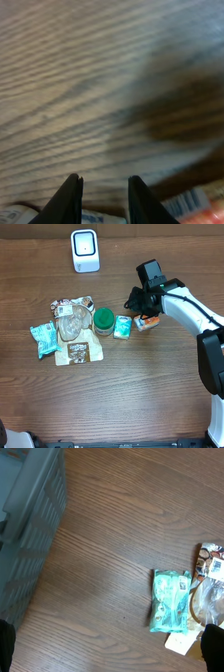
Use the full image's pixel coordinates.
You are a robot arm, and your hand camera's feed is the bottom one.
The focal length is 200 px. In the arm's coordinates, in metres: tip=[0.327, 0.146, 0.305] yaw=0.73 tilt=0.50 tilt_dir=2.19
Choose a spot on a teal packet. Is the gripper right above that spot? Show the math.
Teal packet: pixel (169, 600)
Going straight down, the gripper lands at: (96, 583)
Offset right in the picture ≈ 0.141 m
Offset up in the picture ≈ -0.031 m
Picture right, in the arm's axes = (cos(yaw), sin(yaw)) = (cos(0.73), sin(0.73)) = (0.745, 0.667)
Picture up, in the arm's axes = (-sin(yaw), cos(yaw)) = (-0.667, 0.745)
Move = offset right × picture right + offset up × picture up = 0.141 × (0.745, 0.667) + (-0.031) × (-0.667, 0.745) = (0.126, 0.071) m
New position = tip + move = (0.327, 0.146) + (0.126, 0.071) = (0.453, 0.217) m
Length of the move = √(0.126² + 0.071²) = 0.145 m
Lined up (within 0.02 m)? 0.145 ≥ 0.02, so no
